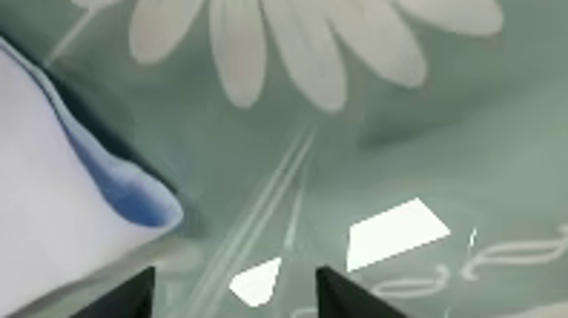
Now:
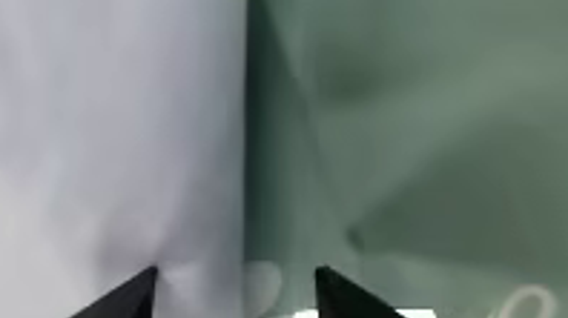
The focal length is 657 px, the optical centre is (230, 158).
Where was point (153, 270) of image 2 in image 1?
on the gripper
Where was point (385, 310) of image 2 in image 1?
on the gripper
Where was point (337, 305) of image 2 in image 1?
on the gripper
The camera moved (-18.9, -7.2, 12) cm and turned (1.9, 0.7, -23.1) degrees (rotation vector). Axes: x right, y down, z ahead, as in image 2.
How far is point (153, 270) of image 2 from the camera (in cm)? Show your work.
Same point in image 1: it moves with the camera, so can't triangulate
Estimated depth ~ 19.0 cm
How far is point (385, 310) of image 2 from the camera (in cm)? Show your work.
Same point in image 1: it moves with the camera, so can't triangulate
Estimated depth ~ 15.9 cm
